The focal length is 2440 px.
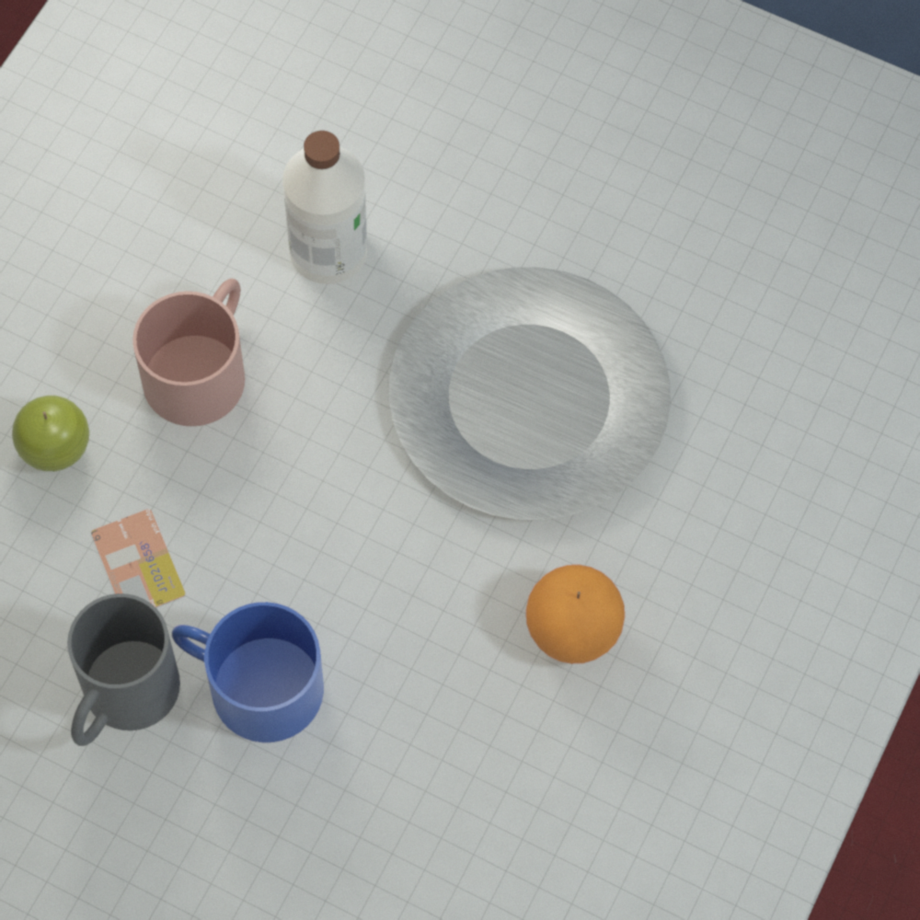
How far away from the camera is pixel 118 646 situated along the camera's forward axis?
6.580 feet

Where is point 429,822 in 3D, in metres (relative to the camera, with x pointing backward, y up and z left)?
(-1.952, -0.290, 0.025)

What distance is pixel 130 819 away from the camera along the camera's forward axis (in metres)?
1.949

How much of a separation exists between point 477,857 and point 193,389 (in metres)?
0.452

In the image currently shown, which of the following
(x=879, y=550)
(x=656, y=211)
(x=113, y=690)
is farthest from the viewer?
(x=656, y=211)

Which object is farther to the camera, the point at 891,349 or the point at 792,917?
the point at 891,349

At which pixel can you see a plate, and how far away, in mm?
(529, 393), 2109 mm

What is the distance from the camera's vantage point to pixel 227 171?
7.221ft

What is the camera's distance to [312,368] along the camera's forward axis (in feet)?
6.955

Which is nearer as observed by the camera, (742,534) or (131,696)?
(131,696)

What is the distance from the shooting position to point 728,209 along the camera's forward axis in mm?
2194

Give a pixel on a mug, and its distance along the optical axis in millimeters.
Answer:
(121, 656), 2002 millimeters

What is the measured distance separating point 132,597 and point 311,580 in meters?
0.180

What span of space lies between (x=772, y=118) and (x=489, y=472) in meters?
0.446

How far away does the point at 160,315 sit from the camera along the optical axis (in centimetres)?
207.4

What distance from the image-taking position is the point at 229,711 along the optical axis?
76.06 inches

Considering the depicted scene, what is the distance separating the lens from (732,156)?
221.7 centimetres

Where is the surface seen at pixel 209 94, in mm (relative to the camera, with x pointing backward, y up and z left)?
(-2235, 335, 230)

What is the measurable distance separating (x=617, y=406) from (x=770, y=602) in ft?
0.710
